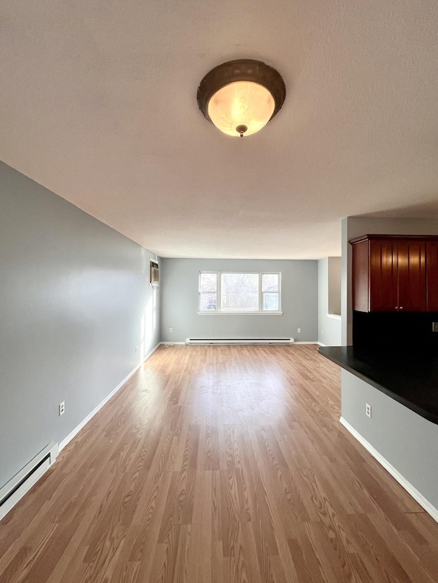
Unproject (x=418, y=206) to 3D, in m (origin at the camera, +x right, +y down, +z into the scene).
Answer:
(1.89, -0.81, 2.41)

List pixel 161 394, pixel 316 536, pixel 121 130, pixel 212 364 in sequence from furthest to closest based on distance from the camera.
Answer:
1. pixel 212 364
2. pixel 161 394
3. pixel 316 536
4. pixel 121 130

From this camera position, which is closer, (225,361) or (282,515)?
(282,515)

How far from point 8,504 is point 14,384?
760 mm

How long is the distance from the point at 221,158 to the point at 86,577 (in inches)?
93.4

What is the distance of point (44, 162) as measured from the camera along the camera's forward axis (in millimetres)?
1665

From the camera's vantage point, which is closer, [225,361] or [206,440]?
[206,440]

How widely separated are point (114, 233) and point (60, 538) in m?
3.18

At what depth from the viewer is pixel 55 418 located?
234 cm

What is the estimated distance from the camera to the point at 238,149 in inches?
57.1

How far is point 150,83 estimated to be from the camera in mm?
974

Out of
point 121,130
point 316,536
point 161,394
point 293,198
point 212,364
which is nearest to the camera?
point 121,130

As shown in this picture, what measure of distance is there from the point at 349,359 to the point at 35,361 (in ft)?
8.32

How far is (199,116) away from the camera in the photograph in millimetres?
1163

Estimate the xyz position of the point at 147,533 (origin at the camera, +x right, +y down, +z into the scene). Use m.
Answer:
(-0.43, 1.45, 1.61)

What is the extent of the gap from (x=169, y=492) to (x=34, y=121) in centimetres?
242

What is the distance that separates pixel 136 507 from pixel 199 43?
8.22 ft

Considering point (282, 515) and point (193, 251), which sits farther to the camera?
point (193, 251)

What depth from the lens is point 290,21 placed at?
75 cm

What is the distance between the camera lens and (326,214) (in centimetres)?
277

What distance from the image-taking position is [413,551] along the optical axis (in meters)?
1.49

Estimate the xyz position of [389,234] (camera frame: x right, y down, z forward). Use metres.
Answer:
(1.74, -0.58, 2.61)

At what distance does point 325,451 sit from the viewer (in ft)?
7.92
